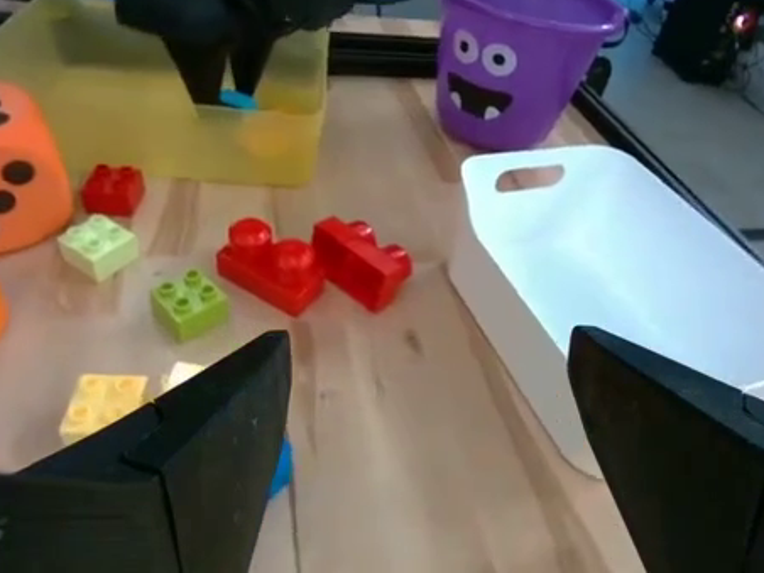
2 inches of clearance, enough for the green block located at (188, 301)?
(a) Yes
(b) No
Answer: a
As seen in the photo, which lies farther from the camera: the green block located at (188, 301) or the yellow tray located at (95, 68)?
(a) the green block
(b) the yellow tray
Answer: b
